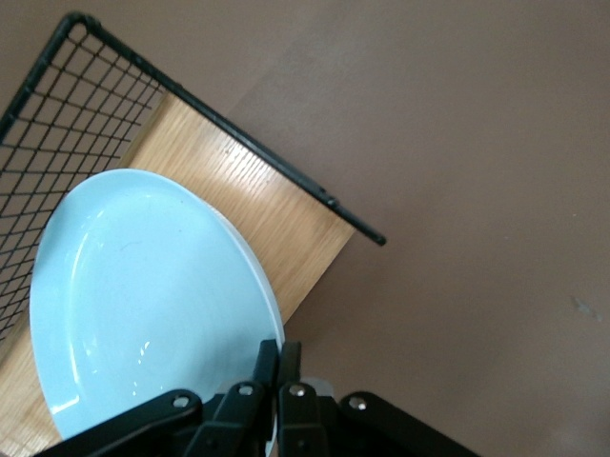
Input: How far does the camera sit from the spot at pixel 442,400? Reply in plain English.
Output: The camera is separated from the spot at pixel 442,400 by 17.1 in.
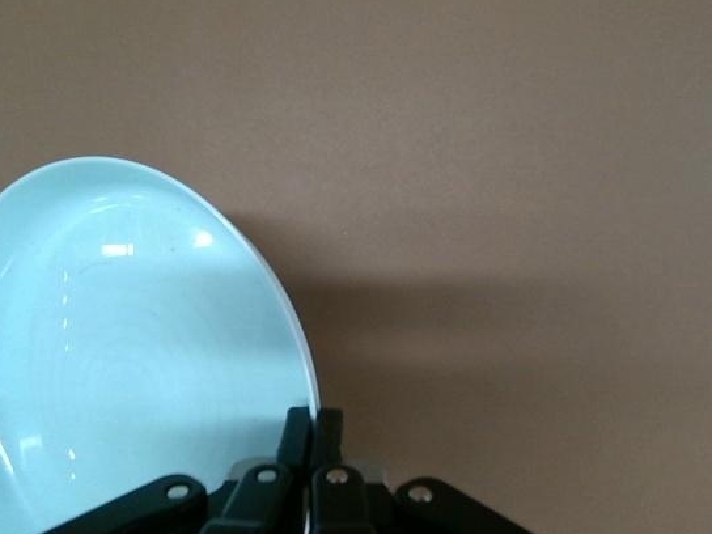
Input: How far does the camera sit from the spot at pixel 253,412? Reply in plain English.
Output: The camera is separated from the spot at pixel 253,412 by 7.0 in.
